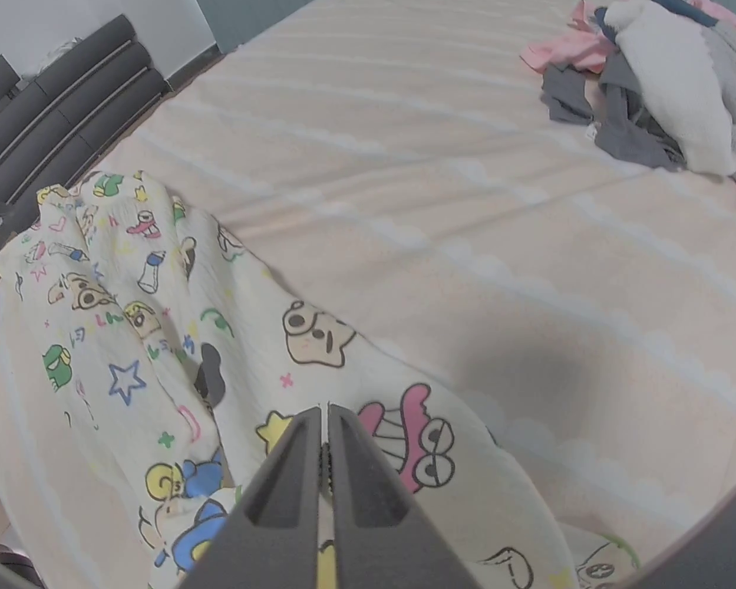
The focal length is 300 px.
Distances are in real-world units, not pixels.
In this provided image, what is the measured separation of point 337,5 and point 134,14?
154.8 centimetres

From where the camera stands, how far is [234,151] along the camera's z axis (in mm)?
269

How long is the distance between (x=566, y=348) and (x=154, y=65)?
2140 mm

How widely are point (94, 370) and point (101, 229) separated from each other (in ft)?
0.44

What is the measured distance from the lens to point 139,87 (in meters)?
1.16

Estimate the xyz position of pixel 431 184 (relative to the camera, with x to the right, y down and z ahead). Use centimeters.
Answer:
(4.7, -7.8, 21.3)

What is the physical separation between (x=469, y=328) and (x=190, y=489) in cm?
16.0

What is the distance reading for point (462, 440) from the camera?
11.9 cm

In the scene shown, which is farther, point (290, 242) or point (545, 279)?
point (290, 242)

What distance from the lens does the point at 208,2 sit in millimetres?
1169

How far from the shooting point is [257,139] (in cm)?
27.1

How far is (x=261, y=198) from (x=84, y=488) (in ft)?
0.85

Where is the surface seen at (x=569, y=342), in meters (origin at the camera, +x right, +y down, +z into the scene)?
(0.113, 0.029, 0.158)

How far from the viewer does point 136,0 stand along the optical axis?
85.7cm

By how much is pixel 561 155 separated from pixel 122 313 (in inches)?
13.64

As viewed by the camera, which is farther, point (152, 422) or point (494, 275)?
point (494, 275)

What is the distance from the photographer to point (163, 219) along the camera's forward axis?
0.20m

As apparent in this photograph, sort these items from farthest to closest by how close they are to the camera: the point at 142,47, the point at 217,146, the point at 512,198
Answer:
the point at 142,47 → the point at 217,146 → the point at 512,198

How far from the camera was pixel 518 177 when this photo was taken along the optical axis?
208mm

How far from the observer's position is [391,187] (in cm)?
21.6

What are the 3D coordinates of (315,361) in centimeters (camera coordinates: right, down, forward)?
(-2.5, 3.3, 14.8)

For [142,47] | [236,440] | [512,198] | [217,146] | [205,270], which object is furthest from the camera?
[142,47]

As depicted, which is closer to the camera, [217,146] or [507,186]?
[507,186]
